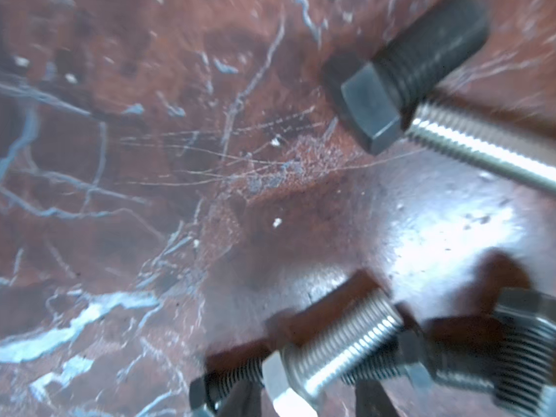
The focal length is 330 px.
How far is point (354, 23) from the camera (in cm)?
9.4
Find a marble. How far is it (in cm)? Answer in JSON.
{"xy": [110, 190], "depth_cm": 11.4}
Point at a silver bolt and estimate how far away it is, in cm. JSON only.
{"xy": [301, 370], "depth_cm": 11.7}
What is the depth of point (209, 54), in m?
0.099
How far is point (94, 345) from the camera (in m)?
0.136
